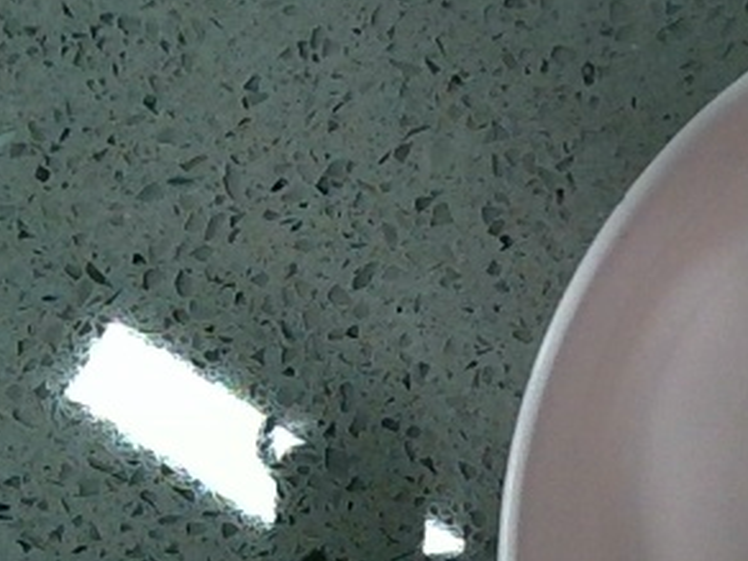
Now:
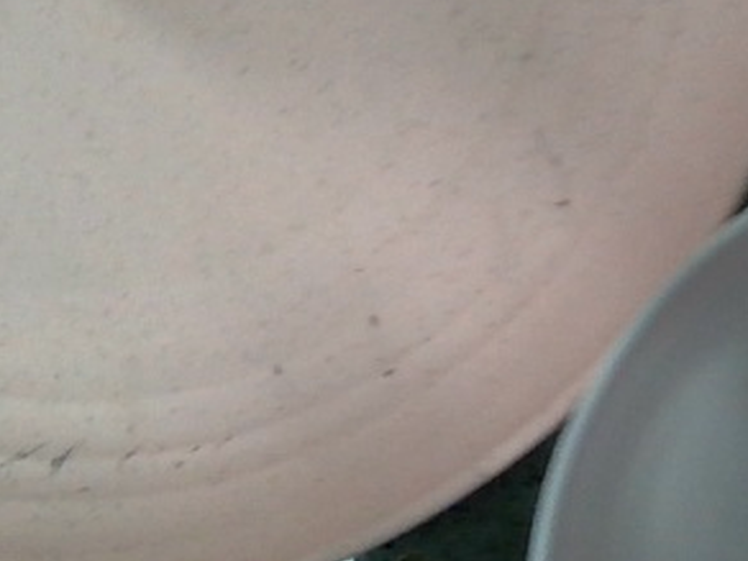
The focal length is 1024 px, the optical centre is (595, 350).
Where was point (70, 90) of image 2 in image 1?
out of view
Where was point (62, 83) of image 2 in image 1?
out of view
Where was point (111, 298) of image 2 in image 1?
out of view
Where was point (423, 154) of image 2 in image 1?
out of view
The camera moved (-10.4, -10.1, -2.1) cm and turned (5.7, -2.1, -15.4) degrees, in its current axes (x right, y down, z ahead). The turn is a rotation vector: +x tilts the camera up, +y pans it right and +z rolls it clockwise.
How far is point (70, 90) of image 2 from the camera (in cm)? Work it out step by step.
Match in image 1: out of view, so can't triangulate
Depth ≈ 16.1 cm
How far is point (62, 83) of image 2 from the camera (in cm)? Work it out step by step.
Match in image 1: out of view, so can't triangulate
Depth ≈ 16.1 cm
